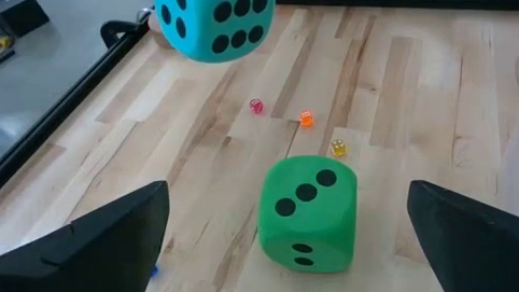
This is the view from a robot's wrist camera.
need width of the bright green die
[A] 5.4 centimetres [B] 7.6 centimetres
Answer: B
Give me the range from the camera to the bright green die.
[A] 47.4 centimetres [B] 27.4 centimetres
Answer: B
